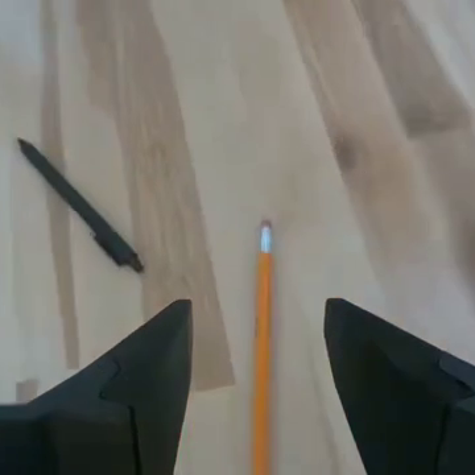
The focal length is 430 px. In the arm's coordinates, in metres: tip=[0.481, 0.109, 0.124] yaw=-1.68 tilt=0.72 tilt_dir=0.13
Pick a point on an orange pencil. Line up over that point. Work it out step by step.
Orange pencil: pixel (263, 356)
Where the gripper would land: (287, 355)
Error right in the picture ≈ -0.013 m
Error up in the picture ≈ 0.000 m
Picture right, in the arm's axes = (cos(yaw), sin(yaw)) = (cos(-1.68), sin(-1.68)) = (-0.109, -0.994)
Picture up, in the arm's axes = (-sin(yaw), cos(yaw)) = (0.994, -0.109)
Move = error right · picture right + error up · picture up = -0.013 · (-0.109, -0.994) + 0.000 · (0.994, -0.109) = (0.001, 0.013) m
New position = tip + move = (0.481, 0.109) + (0.001, 0.013) = (0.482, 0.122) m
Distance to move = √(0.001² + 0.013²) = 0.013 m
Lined up before moving (within 0.02 m)? 0.013 < 0.02, so yes
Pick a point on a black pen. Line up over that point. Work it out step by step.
Black pen: pixel (81, 203)
Where the gripper would land: (287, 355)
Error right in the picture ≈ -0.129 m
Error up in the picture ≈ 0.097 m
Picture right, in the arm's axes = (cos(yaw), sin(yaw)) = (cos(-1.68), sin(-1.68)) = (-0.109, -0.994)
Picture up, in the arm's axes = (-sin(yaw), cos(yaw)) = (0.994, -0.109)
Move = error right · picture right + error up · picture up = -0.129 · (-0.109, -0.994) + 0.097 · (0.994, -0.109) = (0.110, 0.118) m
New position = tip + move = (0.481, 0.109) + (0.110, 0.118) = (0.591, 0.227) m
Distance to move = √(0.110² + 0.118²) = 0.161 m
Lined up before moving (within 0.02 m)? 0.161 ≥ 0.02, so no
